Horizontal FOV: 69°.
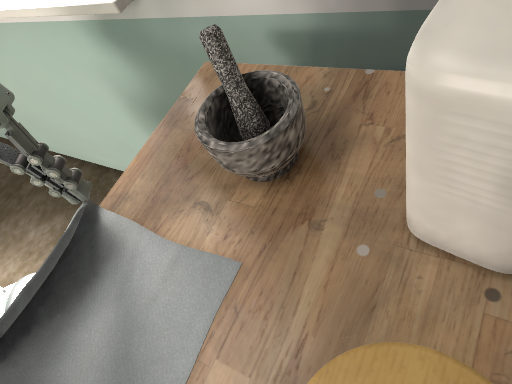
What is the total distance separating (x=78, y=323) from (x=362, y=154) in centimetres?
39.8

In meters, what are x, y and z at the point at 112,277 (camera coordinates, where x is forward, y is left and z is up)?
(0.466, 0.181, -0.108)

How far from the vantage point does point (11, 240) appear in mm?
2009

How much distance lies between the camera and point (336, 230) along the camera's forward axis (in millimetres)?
403

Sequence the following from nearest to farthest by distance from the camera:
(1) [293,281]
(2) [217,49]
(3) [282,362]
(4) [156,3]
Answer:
(3) [282,362]
(1) [293,281]
(2) [217,49]
(4) [156,3]

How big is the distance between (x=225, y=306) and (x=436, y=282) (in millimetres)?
210

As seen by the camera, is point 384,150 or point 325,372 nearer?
point 325,372

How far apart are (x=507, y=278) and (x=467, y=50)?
0.226 meters

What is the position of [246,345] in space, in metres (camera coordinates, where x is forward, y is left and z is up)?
(0.365, 0.009, -0.152)

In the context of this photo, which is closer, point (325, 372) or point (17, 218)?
point (325, 372)

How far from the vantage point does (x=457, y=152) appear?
0.777 ft

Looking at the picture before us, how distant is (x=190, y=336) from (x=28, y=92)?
5.637ft

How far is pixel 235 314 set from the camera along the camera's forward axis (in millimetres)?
387

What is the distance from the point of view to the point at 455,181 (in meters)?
0.260

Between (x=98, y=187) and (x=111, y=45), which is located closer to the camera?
(x=111, y=45)

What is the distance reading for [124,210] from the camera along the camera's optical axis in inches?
20.78

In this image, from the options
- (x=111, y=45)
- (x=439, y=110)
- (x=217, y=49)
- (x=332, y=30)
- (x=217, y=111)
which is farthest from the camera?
(x=111, y=45)

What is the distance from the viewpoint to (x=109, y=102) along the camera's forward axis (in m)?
1.376

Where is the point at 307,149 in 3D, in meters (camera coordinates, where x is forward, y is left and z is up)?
(0.481, -0.067, 0.055)

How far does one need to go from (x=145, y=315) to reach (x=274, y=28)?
58.9cm

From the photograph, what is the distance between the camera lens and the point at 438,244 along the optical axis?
1.131 ft

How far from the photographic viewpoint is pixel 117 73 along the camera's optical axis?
117.0 centimetres

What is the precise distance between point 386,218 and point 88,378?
14.32 inches
